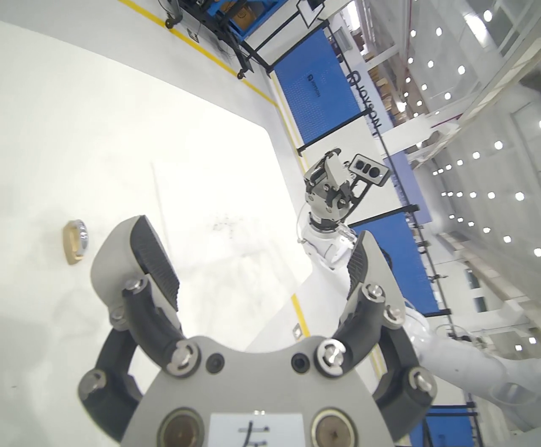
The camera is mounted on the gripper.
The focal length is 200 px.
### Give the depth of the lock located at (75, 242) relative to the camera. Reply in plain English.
The z-distance from the camera to the lock located at (75, 242) is 21.1 cm.

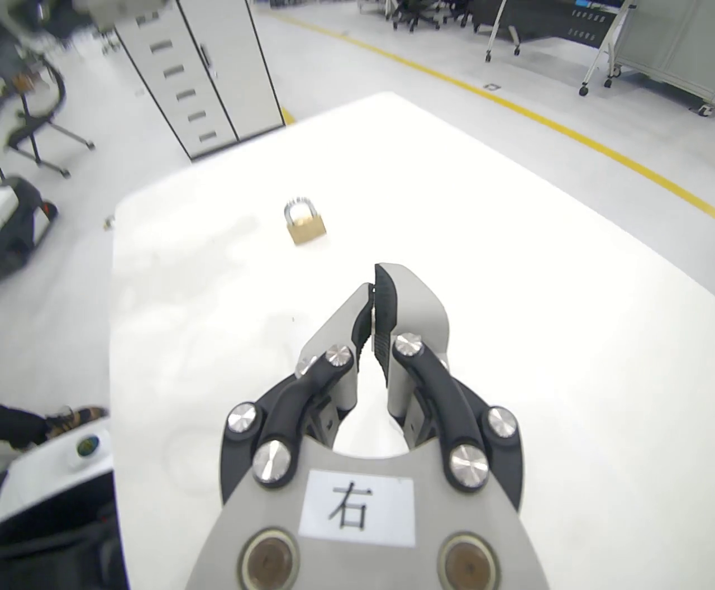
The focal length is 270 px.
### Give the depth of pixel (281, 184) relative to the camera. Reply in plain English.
The z-distance from the camera to pixel (281, 184) is 43.2 cm.

